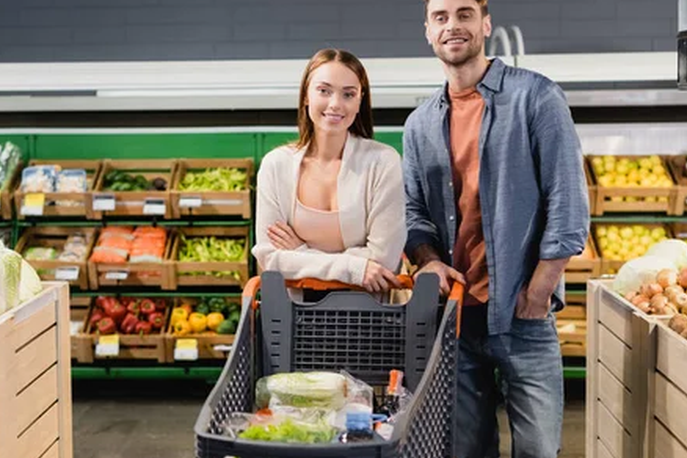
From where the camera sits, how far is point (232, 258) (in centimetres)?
660

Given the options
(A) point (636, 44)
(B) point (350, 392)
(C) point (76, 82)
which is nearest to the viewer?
(B) point (350, 392)

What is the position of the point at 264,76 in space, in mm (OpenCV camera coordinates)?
(-445, -860, 5982)

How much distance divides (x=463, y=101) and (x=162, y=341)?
351 cm

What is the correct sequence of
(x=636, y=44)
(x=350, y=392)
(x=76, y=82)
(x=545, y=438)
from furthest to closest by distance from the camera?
(x=636, y=44)
(x=76, y=82)
(x=545, y=438)
(x=350, y=392)

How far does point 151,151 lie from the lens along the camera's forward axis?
22.6ft

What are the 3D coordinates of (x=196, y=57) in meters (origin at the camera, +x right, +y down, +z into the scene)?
(-1.23, -1.44, 8.92)

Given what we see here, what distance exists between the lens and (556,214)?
3324mm

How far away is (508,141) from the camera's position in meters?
3.36

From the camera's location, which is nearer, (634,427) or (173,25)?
(634,427)

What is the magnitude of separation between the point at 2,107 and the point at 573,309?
3.68 meters

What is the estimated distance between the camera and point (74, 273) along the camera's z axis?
646 centimetres

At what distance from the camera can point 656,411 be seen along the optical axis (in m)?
3.39

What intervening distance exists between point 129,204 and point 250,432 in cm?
441

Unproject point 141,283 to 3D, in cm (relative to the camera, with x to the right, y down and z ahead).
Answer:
(-124, 33, 654)

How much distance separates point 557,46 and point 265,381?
6626mm

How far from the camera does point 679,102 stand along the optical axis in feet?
20.7

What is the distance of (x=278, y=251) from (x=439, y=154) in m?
0.71

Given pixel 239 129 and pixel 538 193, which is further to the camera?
pixel 239 129

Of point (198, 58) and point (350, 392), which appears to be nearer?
point (350, 392)

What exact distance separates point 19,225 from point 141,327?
41.6 inches

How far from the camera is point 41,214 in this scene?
6.44 m

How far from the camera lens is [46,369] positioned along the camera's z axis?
3928 mm
